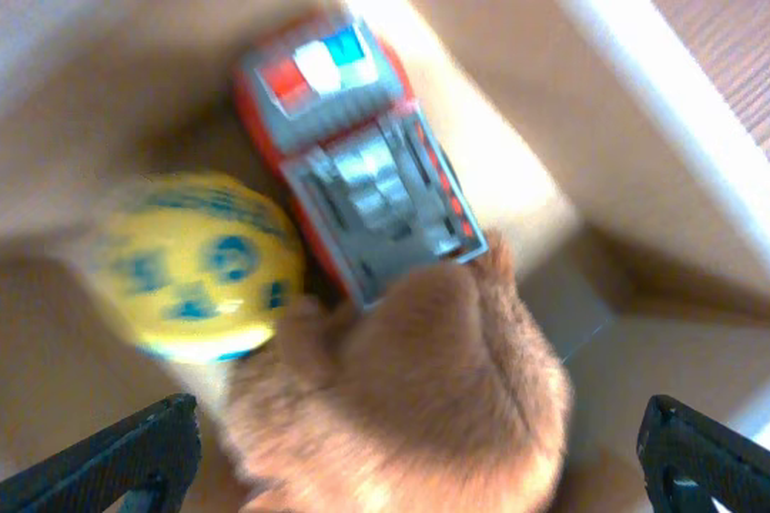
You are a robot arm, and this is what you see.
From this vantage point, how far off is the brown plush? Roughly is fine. approximately 5 in
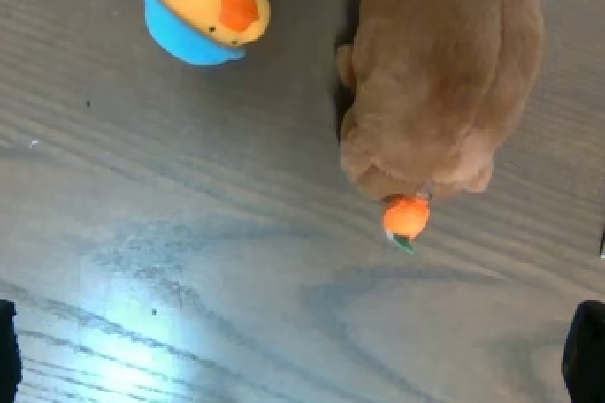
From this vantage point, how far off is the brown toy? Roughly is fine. approximately 9 in
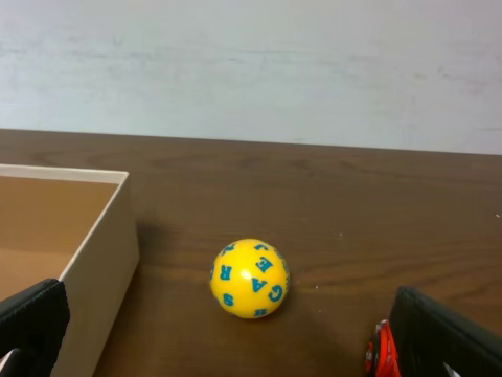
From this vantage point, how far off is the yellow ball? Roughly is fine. approximately 10 in
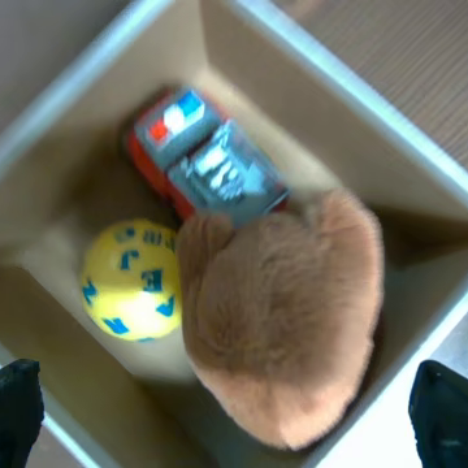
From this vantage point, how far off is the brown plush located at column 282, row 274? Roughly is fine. approximately 6 in
